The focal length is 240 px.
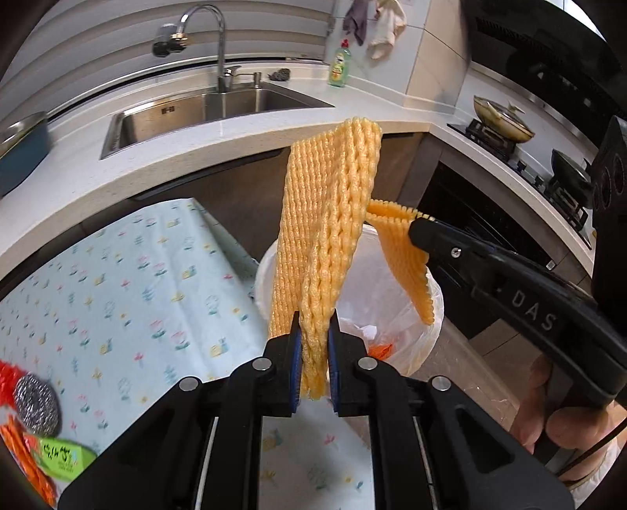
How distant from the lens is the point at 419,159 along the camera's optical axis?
2.671 ft

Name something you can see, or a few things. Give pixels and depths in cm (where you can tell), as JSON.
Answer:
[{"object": "red bag", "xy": [8, 381]}, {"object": "green box", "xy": [66, 458]}, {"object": "orange scrap", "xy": [380, 349], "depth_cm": 36.8}, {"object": "tall yellow foam net sleeve", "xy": [330, 220]}, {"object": "steel scourer", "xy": [37, 404]}, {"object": "orange wrapper", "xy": [27, 467]}]

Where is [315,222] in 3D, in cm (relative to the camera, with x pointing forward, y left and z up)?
(11.2, -0.1, 1.5)

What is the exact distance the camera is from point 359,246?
39.9 cm

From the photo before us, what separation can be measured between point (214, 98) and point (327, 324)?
0.84 metres

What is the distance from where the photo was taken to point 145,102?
534mm

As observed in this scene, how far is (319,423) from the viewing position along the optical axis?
169 mm

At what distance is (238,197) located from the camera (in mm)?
463

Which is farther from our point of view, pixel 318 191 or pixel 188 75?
pixel 188 75

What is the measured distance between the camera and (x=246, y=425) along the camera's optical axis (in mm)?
49

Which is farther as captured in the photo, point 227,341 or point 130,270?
point 130,270

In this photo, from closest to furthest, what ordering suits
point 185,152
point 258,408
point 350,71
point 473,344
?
point 258,408, point 185,152, point 350,71, point 473,344

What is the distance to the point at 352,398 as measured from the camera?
6.3 cm

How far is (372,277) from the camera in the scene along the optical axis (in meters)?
0.42

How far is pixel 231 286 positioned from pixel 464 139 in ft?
2.85

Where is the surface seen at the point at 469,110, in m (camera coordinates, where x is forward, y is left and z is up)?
(0.944, -0.853, 0.789)

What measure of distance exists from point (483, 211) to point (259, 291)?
2.667 ft

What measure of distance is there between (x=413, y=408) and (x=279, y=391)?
4.3cm
